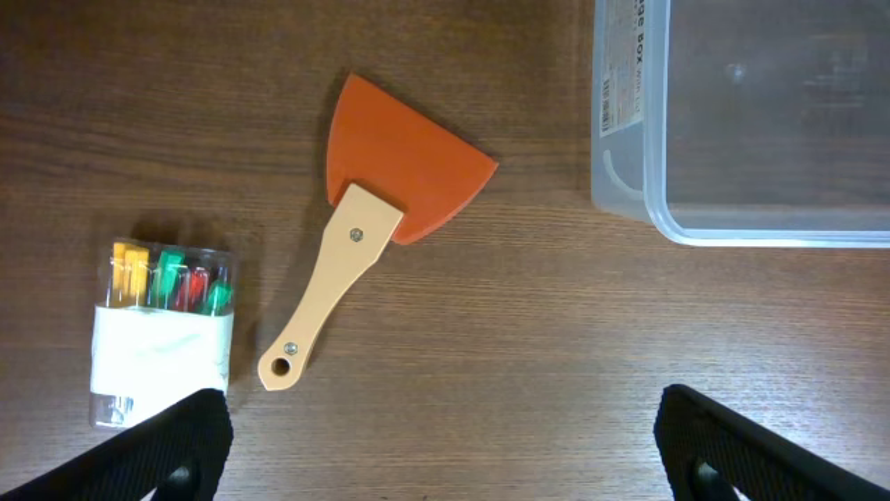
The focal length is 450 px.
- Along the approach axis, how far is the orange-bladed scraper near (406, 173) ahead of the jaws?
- 17.9 centimetres
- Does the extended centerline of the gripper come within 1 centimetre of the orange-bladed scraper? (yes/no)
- no
